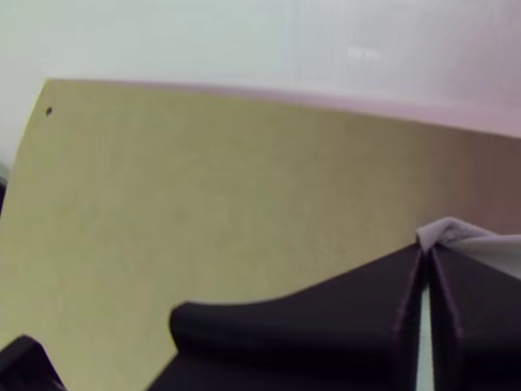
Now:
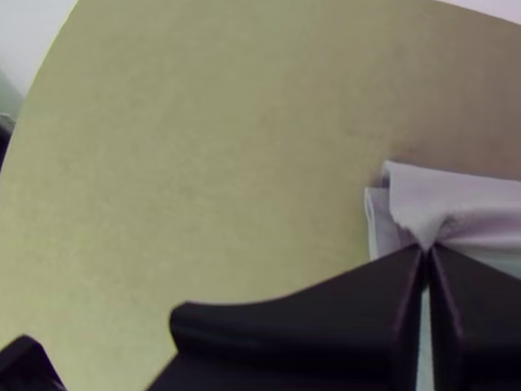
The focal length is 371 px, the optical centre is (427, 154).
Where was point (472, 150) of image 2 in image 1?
hidden
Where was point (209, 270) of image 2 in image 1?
out of view
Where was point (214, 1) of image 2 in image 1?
[175, 155]
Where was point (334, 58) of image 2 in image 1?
[345, 248]
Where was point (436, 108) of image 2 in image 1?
hidden
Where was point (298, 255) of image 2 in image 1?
out of view
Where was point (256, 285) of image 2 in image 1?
out of view
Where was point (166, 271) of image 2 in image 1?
out of view
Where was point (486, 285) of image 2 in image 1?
on the gripper
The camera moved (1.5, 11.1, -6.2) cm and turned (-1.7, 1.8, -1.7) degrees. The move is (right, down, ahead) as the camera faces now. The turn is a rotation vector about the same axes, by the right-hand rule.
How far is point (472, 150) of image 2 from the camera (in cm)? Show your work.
Match in image 1: hidden, so can't triangulate
Estimated depth ≈ 25.4 cm
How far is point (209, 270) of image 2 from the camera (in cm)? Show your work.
Match in image 1: out of view, so can't triangulate
Estimated depth ≈ 17.4 cm
